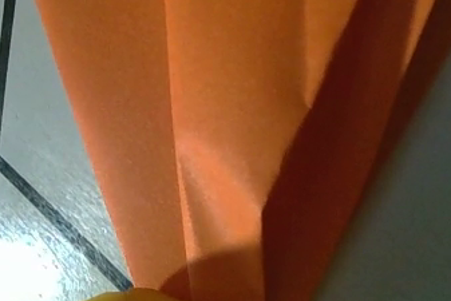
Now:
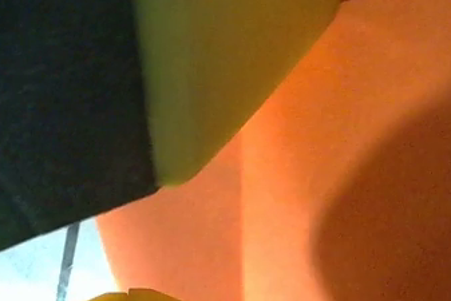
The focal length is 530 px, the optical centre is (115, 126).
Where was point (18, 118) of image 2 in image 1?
out of view
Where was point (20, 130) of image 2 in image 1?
out of view
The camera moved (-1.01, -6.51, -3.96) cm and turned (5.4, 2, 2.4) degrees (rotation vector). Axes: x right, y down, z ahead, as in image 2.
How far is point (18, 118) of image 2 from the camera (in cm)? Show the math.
In image 1: out of view, so can't triangulate
Estimated depth ~ 6.0 cm
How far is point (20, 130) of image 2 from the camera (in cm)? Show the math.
In image 1: out of view, so can't triangulate
Estimated depth ~ 6.1 cm
